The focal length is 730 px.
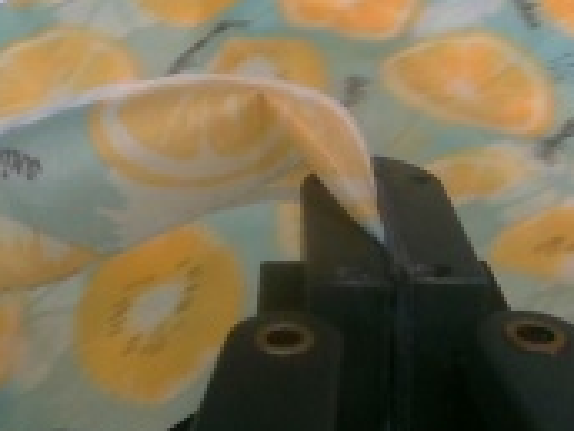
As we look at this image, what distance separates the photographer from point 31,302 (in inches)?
8.03

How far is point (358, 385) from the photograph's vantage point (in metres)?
0.082

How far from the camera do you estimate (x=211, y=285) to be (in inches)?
7.82

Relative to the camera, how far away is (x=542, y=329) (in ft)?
0.244

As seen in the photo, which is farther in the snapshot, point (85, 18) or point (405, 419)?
point (85, 18)

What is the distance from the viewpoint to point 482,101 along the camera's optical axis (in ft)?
0.725

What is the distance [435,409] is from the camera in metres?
0.081

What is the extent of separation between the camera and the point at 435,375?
80 millimetres

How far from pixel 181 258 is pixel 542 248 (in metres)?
0.099

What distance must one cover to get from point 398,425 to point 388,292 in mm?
15

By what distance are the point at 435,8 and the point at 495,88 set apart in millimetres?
37

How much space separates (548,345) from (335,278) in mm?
24

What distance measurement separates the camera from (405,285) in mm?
80

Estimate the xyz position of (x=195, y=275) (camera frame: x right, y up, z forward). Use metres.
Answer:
(-0.025, -0.016, 0.200)

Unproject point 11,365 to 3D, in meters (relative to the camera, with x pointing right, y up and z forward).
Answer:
(-0.074, -0.040, 0.198)

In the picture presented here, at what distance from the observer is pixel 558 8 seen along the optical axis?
0.230 meters

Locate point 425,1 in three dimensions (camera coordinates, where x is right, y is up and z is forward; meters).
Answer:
(0.047, 0.072, 0.239)

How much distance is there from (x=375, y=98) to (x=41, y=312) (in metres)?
0.117

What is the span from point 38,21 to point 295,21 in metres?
0.093
